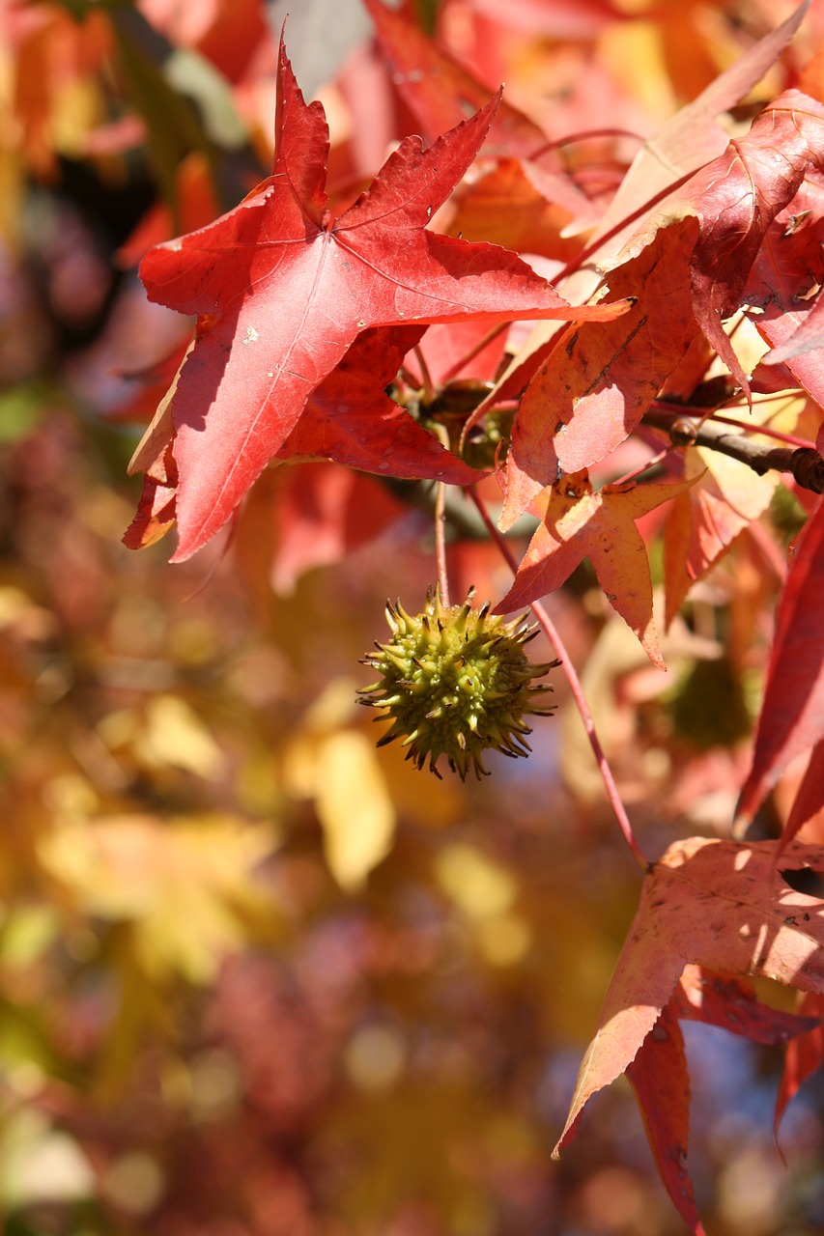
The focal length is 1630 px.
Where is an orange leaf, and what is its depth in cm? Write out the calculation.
Position in the image: (605, 372)
Edge pixels: (501, 525), (696, 224)
Size in the image = sqrt((696 - 501)^2 + (525 - 224)^2) = 359 px
Physical size ≈ 6.0 cm
Distance from the camera = focal length * physical size / size in the image = 1630 * 6.0 / 359 = 27.2 cm
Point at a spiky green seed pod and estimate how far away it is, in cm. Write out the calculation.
Position in the image: (455, 684)
Edge pixels: (386, 619), (529, 748)
Size in the image = sqrt((529 - 386)^2 + (748 - 619)^2) = 193 px
Physical size ≈ 3.5 cm
Distance from the camera = focal length * physical size / size in the image = 1630 * 3.5 / 193 = 29.6 cm
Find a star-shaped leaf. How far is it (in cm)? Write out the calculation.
Position in the image: (314, 295)
Edge pixels: (173, 448), (497, 106)
Size in the image = sqrt((497 - 173)^2 + (448 - 106)^2) = 471 px
Physical size ≈ 7.8 cm
Distance from the camera = focal length * physical size / size in the image = 1630 * 7.8 / 471 = 27.0 cm
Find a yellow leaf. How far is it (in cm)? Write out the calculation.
Position in the image: (164, 883)
Edge pixels: (39, 848), (251, 908)
Size in the image = sqrt((251 - 39)^2 + (908 - 848)^2) = 220 px
Physical size ≈ 8.6 cm
Distance from the camera = focal length * physical size / size in the image = 1630 * 8.6 / 220 = 63.7 cm
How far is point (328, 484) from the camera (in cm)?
50.7
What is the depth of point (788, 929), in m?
0.274
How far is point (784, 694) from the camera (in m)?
0.230
